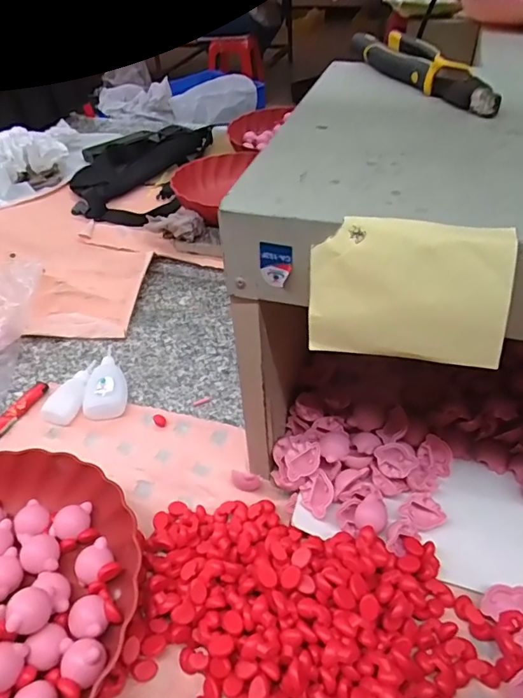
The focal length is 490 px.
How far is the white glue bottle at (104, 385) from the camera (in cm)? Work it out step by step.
Opposite edges: (110, 350), (95, 420)
Real size parallel to the image plane ≈ 8.1 cm
Apparent size = √((110 − 95)² + (420 − 350)²) = 72 px
Distance from the camera = focal length × real size ÷ apparent size = 490 × 8.1 ÷ 72 = 55.1 cm
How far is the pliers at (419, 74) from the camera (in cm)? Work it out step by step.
Opposite edges: (355, 34), (500, 106)
Real size parallel to the image plane ≈ 13.8 cm
Apparent size = √((500 − 355)² + (106 − 34)²) = 162 px
Distance from the camera = focal length × real size ÷ apparent size = 490 × 13.8 ÷ 162 = 41.7 cm
